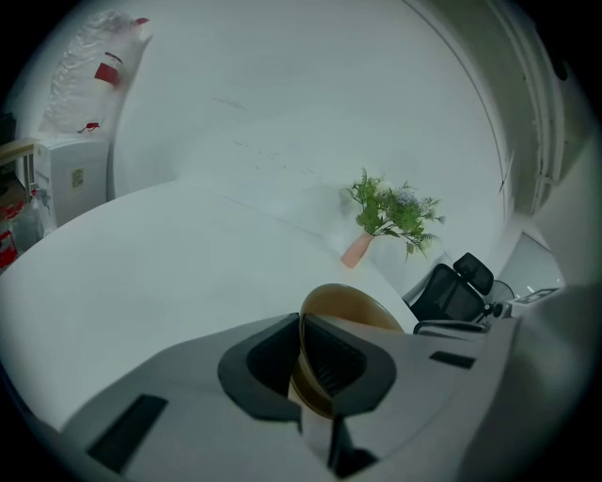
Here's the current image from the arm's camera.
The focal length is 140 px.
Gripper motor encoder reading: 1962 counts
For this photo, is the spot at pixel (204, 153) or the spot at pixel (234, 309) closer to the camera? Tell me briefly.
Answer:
I'd say the spot at pixel (234, 309).
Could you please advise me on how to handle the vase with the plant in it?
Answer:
Gently, gripping the vase, not the leaves.
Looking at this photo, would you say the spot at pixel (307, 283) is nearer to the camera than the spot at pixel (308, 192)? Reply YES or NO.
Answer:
YES
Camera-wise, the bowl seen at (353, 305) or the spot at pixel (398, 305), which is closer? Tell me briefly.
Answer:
Should be the bowl seen at (353, 305).
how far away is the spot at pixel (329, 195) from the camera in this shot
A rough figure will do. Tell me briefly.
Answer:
Its depth is about 51 centimeters.
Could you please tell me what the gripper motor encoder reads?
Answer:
The gripper motor encoder reads 1962 counts.
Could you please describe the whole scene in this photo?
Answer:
A gripper with dark jaws is holding a brownish, rounded container over a white table. A pink vase with green foliage stands further back, near a pale wall. A black office chair is visible on the right, and a white box-like object and a large wrapped bundle are on the left.
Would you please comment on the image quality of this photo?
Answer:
The image has strong fisheye distortion with dark corners, and it looks slightly soft.
